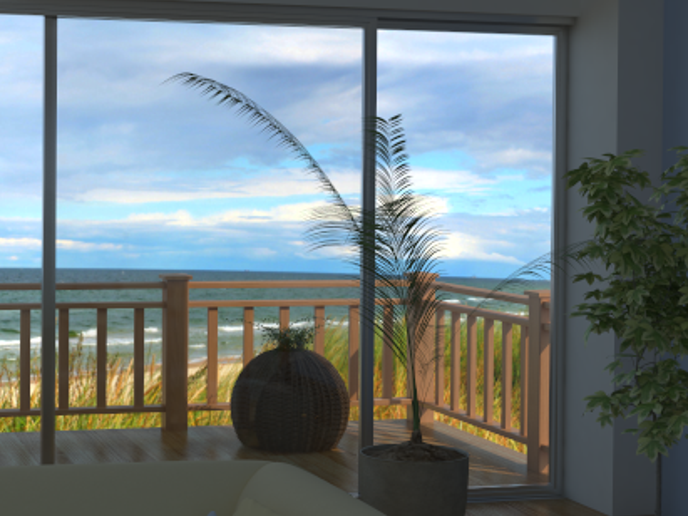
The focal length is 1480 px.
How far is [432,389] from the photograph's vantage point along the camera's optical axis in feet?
20.3

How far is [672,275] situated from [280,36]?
88.8 inches

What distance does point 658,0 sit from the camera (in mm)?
5978

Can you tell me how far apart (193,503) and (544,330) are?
3.27 meters

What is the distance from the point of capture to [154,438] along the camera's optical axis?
574cm

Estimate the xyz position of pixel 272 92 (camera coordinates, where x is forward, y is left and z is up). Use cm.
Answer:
(584, 28, 65)

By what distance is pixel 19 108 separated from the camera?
550 cm

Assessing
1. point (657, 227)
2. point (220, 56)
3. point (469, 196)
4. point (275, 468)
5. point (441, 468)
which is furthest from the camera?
point (469, 196)

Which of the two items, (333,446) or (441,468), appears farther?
(333,446)

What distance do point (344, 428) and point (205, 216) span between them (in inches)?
40.4

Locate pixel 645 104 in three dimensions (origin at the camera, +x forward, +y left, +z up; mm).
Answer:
(5975, -1180, 606)

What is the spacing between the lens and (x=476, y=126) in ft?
20.3

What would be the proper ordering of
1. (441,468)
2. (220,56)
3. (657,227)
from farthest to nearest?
(220,56)
(441,468)
(657,227)

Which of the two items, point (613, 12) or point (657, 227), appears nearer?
point (657, 227)

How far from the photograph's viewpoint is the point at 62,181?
18.3 ft

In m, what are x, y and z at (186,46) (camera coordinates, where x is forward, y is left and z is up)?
(5.71, 0.61, 0.82)

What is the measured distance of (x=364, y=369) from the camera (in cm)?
601

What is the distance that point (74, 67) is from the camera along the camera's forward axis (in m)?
5.57

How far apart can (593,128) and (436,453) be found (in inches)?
65.9

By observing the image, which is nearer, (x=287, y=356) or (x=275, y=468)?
(x=275, y=468)

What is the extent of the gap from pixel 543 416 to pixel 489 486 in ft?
1.23

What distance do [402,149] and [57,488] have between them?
257cm

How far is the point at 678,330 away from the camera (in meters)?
4.05
